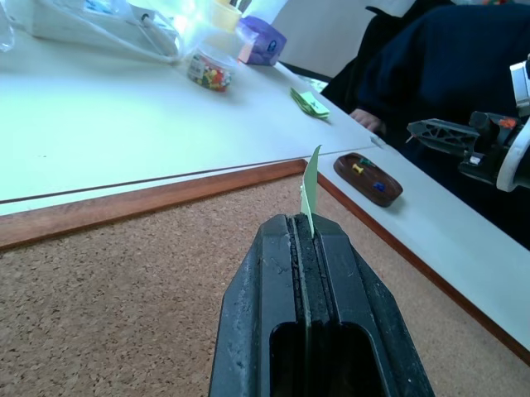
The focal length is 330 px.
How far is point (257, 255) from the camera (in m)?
0.075
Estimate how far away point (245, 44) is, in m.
0.562
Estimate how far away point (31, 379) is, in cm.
11.3
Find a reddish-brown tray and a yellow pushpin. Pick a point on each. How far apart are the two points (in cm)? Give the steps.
Reddish-brown tray: pixel (390, 194), depth ≈ 40.6 cm
Yellow pushpin: pixel (358, 168), depth ≈ 41.8 cm
Offset across the image ≈ 5.0 cm
Depth offset = 41.8 − 40.6 = 1.2 cm
Distance = √(offset across the image² + depth offset²) = √(5.0² + 1.2²) = 5.1 cm
